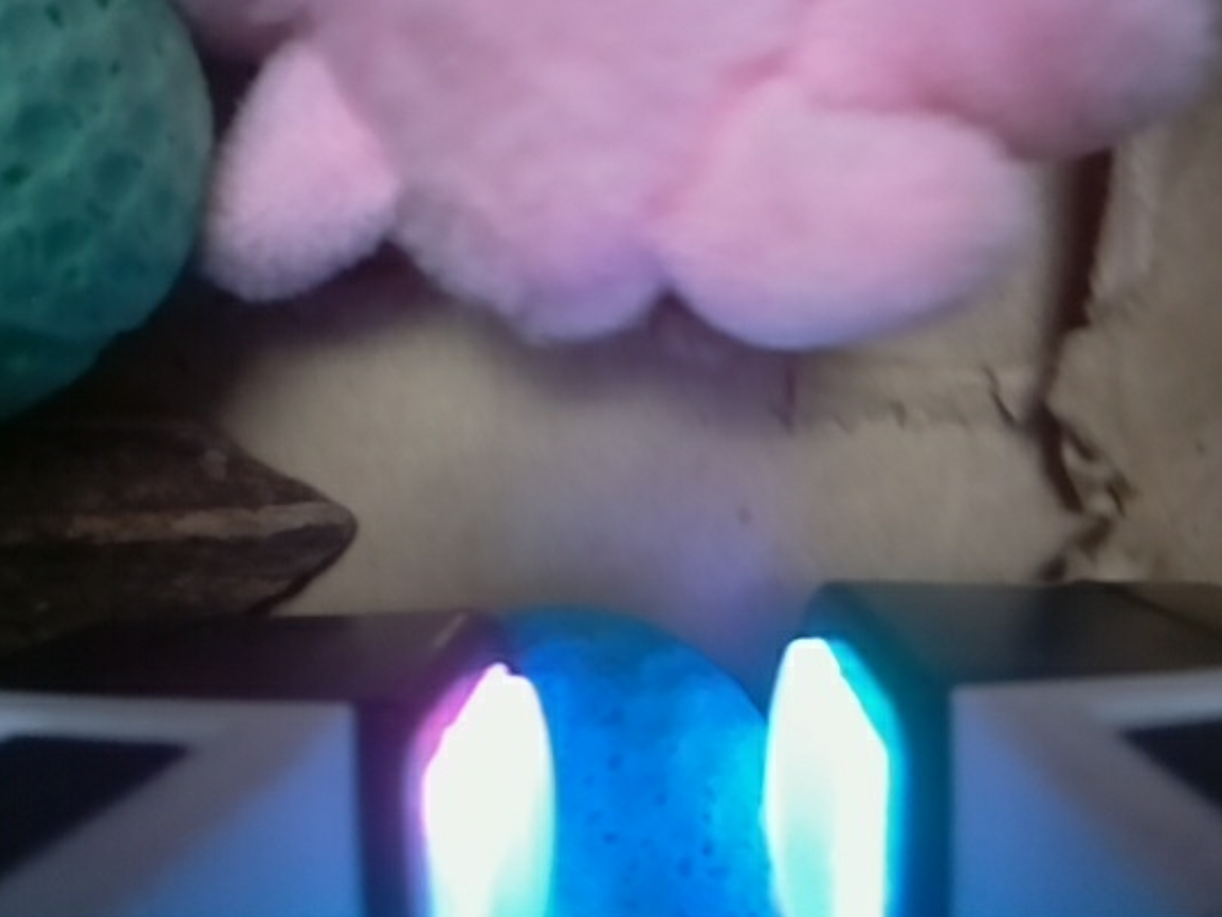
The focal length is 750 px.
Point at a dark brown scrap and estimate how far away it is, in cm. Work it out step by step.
Pixel: (78, 524)
Endpoints: (113, 421), (151, 618)
Size in the image = sqrt((151 - 113)^2 + (618 - 421)^2) = 201 px
True size ≈ 1.6 cm
Distance from the camera = focal length * true size / size in the image = 750 * 1.6 / 201 = 6.0 cm
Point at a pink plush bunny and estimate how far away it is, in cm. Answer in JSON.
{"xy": [761, 101], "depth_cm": 4.4}
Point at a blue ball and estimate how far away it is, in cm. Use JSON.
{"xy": [658, 740], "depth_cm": 6.8}
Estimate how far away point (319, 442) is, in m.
0.063
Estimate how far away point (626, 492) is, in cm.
6.6
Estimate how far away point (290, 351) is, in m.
0.063
